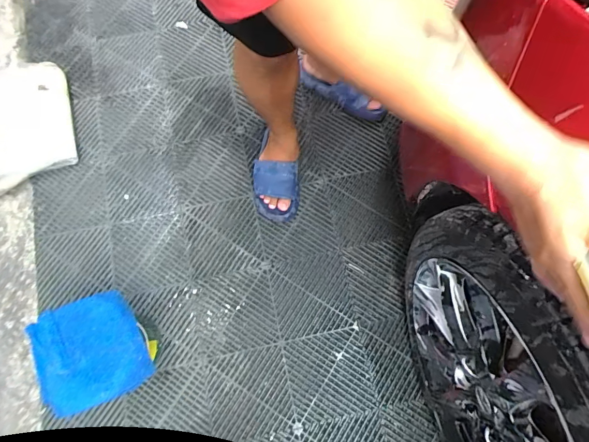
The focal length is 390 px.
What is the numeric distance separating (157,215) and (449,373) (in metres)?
0.830

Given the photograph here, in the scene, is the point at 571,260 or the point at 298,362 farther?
the point at 298,362

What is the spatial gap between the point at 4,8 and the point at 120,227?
978mm

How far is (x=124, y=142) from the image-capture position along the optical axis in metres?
1.138

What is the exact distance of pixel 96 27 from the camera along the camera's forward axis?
1.226 metres

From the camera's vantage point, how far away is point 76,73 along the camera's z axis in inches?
46.90

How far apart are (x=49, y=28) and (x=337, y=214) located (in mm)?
1113

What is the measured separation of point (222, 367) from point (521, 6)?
0.933 m

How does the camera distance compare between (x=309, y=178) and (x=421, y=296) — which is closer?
(x=421, y=296)

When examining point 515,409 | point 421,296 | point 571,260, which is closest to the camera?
point 571,260

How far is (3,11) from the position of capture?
1.355 m

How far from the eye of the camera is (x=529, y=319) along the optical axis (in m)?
0.439

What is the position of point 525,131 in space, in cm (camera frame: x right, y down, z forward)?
(16.1, -6.3, 26.9)

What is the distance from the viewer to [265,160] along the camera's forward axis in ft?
3.336

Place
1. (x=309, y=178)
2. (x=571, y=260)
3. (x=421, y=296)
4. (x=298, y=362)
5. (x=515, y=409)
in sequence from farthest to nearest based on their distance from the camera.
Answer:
(x=309, y=178) > (x=298, y=362) > (x=421, y=296) > (x=515, y=409) > (x=571, y=260)

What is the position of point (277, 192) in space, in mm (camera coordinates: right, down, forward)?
(-45, -74, 1006)

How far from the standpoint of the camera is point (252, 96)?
0.765 m

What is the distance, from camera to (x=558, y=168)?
0.261 meters

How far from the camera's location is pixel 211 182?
1089 millimetres

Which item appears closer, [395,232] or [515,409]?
[515,409]

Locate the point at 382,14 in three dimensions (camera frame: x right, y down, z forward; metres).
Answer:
(0.058, -0.136, 0.254)

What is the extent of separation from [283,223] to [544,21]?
0.735m

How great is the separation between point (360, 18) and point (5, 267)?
1.259 m
